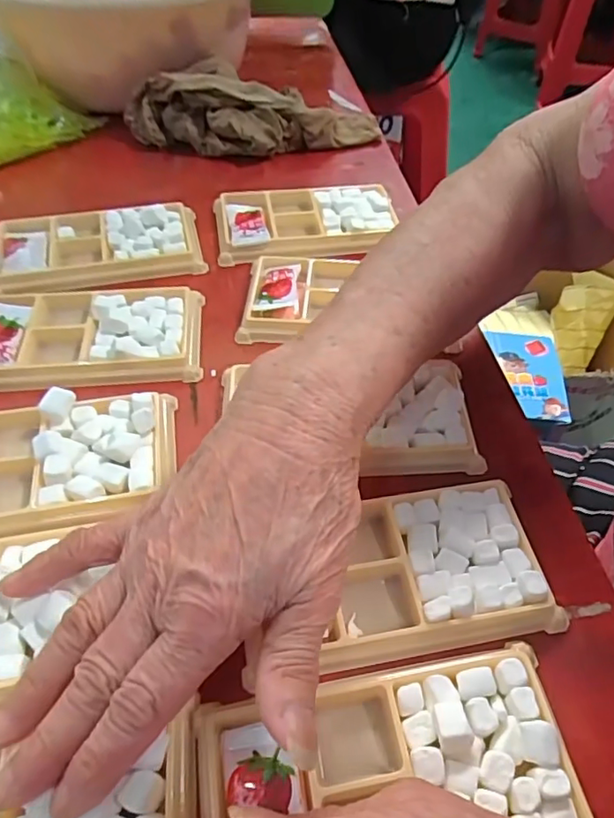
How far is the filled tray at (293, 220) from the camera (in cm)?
42.0
